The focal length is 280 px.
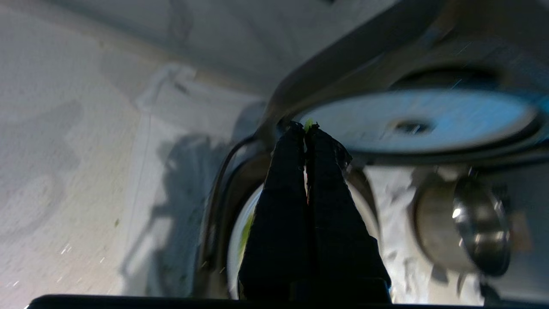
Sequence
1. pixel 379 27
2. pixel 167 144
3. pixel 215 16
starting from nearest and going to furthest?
pixel 379 27 < pixel 215 16 < pixel 167 144

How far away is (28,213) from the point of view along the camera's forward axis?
0.364 metres

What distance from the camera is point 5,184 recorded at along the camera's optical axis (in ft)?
1.183

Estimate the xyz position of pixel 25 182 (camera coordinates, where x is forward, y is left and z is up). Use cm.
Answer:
(37.1, 33.8, -3.1)

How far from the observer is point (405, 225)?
0.725m

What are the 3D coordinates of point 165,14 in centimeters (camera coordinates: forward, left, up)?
(37.9, 15.0, 19.9)

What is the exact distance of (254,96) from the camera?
53.6 cm

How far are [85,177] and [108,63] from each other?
190 mm

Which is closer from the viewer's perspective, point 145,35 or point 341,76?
point 341,76

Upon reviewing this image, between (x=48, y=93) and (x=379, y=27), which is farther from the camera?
(x=48, y=93)

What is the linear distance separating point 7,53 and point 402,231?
34.12 inches

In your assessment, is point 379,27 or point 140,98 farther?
point 140,98

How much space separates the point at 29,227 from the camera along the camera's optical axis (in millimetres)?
360

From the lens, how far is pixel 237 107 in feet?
1.834

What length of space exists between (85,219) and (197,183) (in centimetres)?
17.0

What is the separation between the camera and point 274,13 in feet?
1.217

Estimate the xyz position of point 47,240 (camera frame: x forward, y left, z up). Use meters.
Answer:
(0.365, 0.303, -0.108)

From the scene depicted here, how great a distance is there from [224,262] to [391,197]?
0.553 m

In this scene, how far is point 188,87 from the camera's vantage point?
0.514 meters

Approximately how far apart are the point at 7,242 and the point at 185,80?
34.0cm

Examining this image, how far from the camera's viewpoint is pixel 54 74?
1.404ft

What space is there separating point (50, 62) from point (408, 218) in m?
0.824

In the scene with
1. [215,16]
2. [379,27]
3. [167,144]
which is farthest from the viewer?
[167,144]
